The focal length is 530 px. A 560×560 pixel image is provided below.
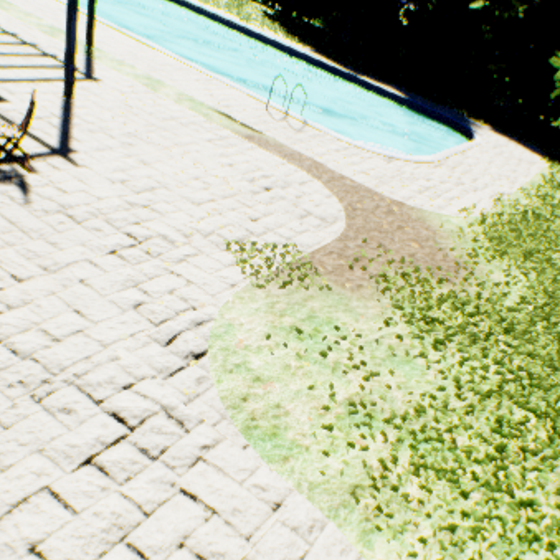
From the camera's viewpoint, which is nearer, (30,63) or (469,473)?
(469,473)

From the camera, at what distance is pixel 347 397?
6199mm

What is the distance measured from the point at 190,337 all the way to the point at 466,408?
356cm

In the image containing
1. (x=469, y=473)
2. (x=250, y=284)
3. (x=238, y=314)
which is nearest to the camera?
(x=469, y=473)

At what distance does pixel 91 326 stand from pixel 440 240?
25.5 ft

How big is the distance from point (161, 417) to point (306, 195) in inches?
277

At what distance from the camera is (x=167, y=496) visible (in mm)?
4406

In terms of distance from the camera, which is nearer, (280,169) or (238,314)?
(238,314)

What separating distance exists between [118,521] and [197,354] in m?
2.29

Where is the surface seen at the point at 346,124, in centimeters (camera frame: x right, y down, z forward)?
(312, -719, 2592)

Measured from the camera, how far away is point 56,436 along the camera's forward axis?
182 inches

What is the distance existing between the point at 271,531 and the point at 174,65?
15713 millimetres

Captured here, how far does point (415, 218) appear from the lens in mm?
11966

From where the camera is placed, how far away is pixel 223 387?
575 cm

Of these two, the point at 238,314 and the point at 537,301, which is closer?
the point at 238,314

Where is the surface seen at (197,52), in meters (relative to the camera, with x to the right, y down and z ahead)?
(-4.35, -11.83, 29.33)

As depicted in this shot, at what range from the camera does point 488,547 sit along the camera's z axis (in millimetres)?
4863

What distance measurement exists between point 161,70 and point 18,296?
1185 cm

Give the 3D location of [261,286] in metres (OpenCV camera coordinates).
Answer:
(-0.26, 0.12, 7.67)

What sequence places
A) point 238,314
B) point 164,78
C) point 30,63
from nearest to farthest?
point 238,314, point 30,63, point 164,78

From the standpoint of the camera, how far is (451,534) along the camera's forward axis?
491 centimetres

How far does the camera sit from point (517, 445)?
249 inches

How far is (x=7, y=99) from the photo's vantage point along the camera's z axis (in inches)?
429
